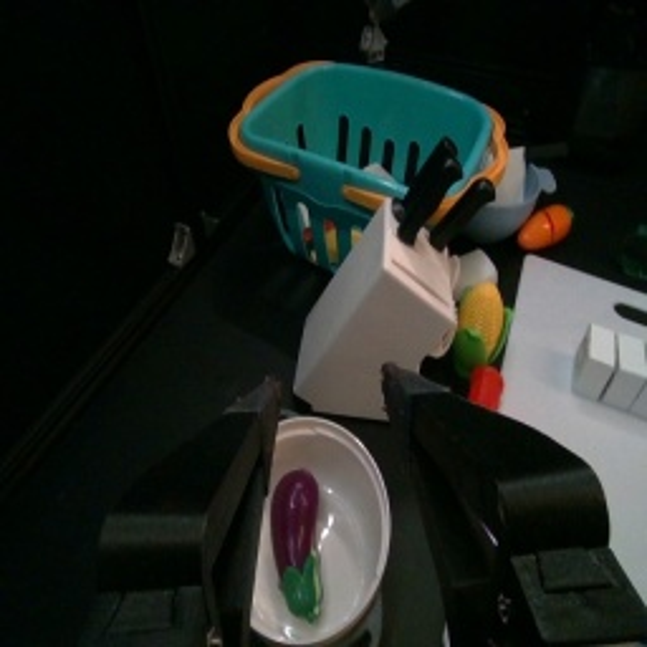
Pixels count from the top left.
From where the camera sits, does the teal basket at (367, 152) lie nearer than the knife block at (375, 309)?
No.
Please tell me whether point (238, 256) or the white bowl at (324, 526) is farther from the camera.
Point (238, 256).
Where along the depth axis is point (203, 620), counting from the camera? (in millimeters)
Approx. 70 mm.
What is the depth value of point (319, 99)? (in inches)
Approx. 19.5 in.
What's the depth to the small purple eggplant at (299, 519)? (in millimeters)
Approx. 274 mm.
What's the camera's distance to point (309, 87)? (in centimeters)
Approx. 48.3 cm.
